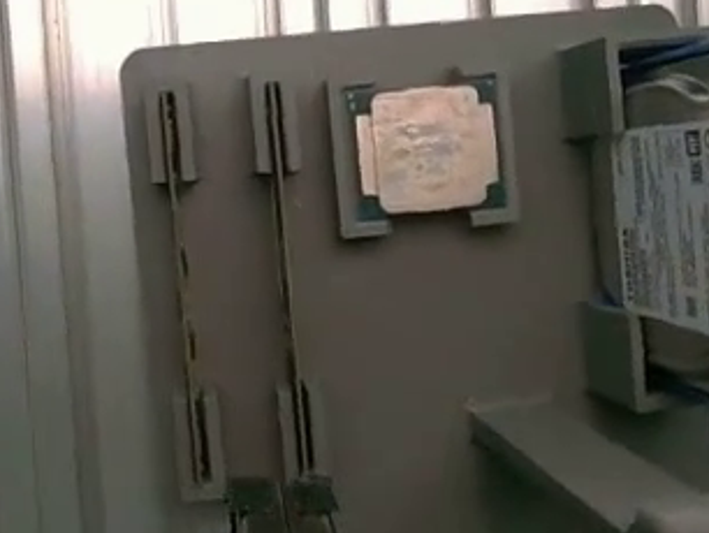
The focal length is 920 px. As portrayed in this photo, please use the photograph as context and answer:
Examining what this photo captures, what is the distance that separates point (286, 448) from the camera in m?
0.329

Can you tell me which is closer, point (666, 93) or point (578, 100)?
point (666, 93)

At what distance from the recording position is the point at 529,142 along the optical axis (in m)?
0.347

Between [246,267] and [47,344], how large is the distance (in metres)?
0.080

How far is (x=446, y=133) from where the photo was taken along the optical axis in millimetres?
327

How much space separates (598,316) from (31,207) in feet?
0.684

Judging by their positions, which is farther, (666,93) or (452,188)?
(452,188)

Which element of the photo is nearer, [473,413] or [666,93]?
[666,93]

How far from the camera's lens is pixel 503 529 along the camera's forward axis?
0.357 meters

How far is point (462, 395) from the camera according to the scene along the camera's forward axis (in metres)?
0.350

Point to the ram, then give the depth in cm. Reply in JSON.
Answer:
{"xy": [281, 283], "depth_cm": 33.4}

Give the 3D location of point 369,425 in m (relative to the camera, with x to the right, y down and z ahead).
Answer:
(0.004, 0.058, 0.344)

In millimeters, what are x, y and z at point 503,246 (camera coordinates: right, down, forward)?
(54, -8, 348)

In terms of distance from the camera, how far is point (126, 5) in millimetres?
325

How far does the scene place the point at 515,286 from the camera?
350 mm

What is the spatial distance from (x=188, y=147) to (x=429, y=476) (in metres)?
0.150

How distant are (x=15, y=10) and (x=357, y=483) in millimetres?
216

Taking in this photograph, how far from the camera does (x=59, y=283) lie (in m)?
0.328
